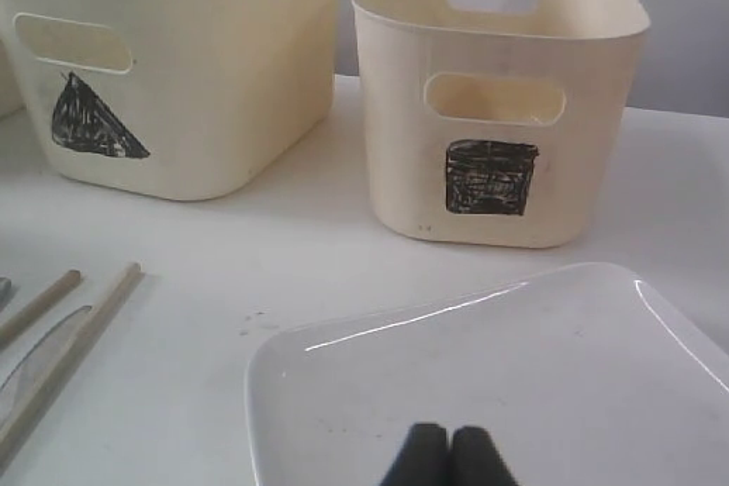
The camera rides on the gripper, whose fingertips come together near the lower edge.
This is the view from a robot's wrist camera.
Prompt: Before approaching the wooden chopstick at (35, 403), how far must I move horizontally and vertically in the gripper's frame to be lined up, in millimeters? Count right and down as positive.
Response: -194, 96

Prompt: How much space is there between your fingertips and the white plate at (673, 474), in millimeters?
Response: 231

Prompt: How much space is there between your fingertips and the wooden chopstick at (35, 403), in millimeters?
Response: 291

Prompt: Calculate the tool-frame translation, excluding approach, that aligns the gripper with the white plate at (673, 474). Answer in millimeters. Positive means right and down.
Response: 105, 119

